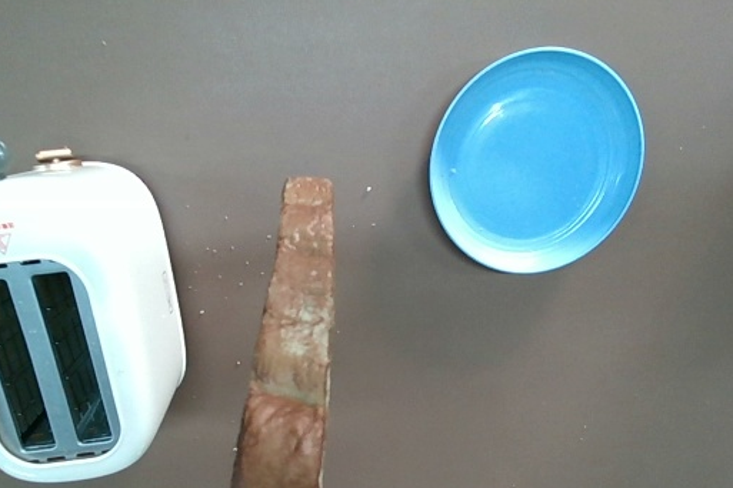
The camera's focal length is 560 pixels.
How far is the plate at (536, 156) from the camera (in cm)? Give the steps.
True span ≈ 19.7 cm
Opposite edges: (537, 49), (537, 271)
Span in pixels = 271 - 49 = 222 px
Distance from the camera = focal length · true span / span in pixels = 560 · 19.7 / 222 = 49.7 cm
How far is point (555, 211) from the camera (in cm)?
52.8
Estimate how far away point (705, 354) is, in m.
0.602
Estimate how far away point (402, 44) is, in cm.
48.0
